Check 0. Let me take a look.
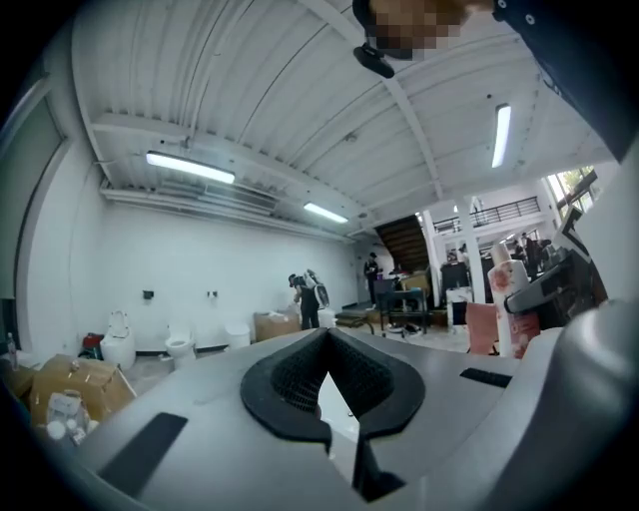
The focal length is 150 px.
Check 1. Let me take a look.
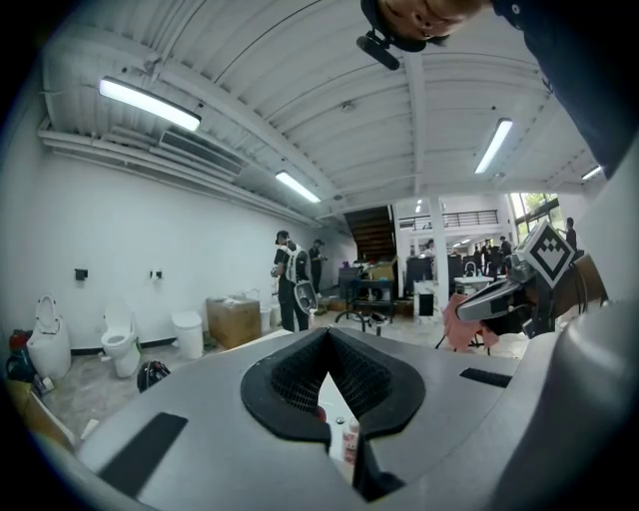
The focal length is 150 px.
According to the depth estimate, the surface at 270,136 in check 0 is 149 cm from the camera.
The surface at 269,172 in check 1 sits 223 cm from the camera.
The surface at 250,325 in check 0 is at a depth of 270 cm.
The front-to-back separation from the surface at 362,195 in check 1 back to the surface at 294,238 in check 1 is 79 cm.
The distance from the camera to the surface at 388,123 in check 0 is 136 cm.
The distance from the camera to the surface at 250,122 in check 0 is 125 cm.
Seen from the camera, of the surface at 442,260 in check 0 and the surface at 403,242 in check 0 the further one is the surface at 403,242 in check 0.
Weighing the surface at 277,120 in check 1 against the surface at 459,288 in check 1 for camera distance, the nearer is the surface at 277,120 in check 1.
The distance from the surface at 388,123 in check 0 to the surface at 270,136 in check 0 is 143 cm.
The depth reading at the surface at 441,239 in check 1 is 267 cm.
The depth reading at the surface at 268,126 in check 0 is 136 cm.
